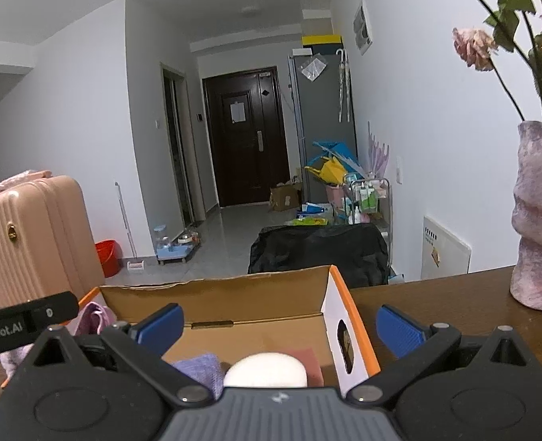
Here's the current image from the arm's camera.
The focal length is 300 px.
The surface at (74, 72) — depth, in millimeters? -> Approximately 2183 millimeters.
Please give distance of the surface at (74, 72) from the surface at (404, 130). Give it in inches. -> Best guess: 115.0 inches.
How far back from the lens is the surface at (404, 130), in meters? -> Its depth is about 1.351 meters.
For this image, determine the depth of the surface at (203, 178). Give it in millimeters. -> I'd say 4075 millimeters.
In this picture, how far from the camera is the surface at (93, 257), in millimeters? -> The depth is 427 millimeters.
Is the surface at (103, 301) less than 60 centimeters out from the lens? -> yes
